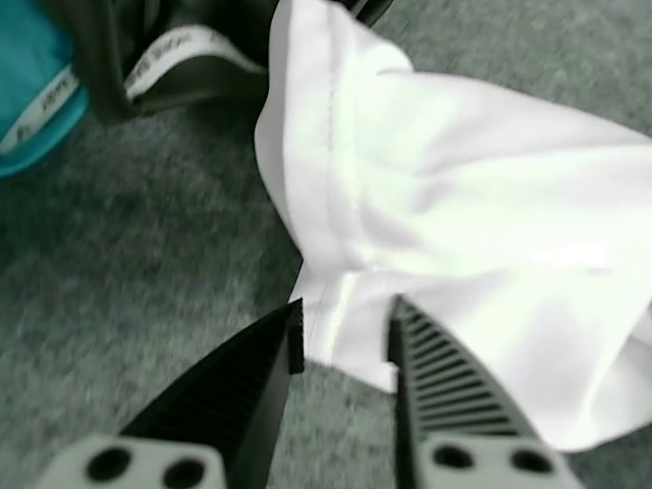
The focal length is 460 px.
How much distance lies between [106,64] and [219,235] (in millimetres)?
66

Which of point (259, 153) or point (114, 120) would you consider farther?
point (259, 153)

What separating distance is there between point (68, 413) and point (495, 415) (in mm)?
138

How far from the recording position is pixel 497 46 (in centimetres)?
19.9

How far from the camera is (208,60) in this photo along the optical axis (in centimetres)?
14.4

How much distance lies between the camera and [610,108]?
0.667ft

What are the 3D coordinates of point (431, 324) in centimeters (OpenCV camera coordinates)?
(2.6, 2.0, 11.5)

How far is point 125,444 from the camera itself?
73mm

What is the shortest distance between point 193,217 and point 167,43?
0.059m

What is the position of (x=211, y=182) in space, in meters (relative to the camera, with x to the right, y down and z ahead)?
(-0.043, -0.023, 0.173)

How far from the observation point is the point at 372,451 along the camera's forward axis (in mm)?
167

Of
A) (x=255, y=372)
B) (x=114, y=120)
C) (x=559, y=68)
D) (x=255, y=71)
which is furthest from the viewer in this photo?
(x=559, y=68)

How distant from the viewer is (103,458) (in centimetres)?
7.1

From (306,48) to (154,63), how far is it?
4.9cm

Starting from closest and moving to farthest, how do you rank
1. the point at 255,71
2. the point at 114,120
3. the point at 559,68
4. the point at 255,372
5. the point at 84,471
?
the point at 84,471
the point at 255,372
the point at 114,120
the point at 255,71
the point at 559,68

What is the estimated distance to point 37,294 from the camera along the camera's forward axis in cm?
15.8

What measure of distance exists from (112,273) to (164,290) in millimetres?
19

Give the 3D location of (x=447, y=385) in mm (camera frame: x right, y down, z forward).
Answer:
(24, 28, 92)

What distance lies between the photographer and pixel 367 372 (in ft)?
0.537

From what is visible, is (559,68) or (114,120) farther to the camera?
(559,68)

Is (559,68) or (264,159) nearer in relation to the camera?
(264,159)

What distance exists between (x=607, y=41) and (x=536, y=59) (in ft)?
0.127

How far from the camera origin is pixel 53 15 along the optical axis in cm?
13.1
